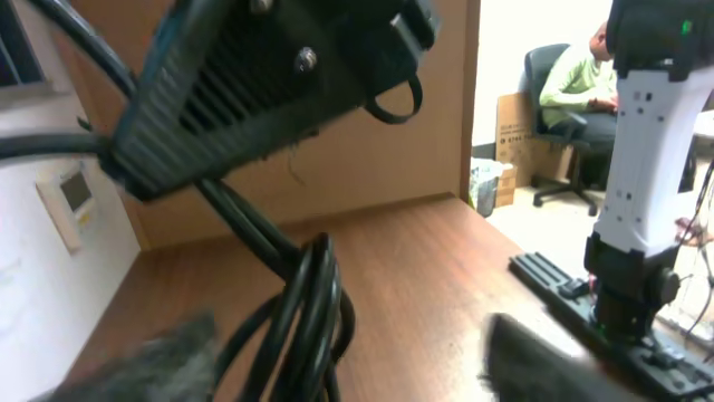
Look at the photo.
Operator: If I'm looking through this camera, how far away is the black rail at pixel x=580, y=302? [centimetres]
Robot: Approximately 54.8 cm.
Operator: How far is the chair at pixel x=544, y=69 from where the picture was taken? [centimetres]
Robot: About 257.1 cm from the camera.
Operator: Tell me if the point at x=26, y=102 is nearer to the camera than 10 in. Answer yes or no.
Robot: No.
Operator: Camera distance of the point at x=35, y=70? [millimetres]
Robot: 699 mm from the camera.
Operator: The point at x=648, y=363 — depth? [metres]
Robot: The point at x=648, y=363 sits about 0.443 m away.
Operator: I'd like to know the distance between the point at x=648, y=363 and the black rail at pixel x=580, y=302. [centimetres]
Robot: ~11.7 cm
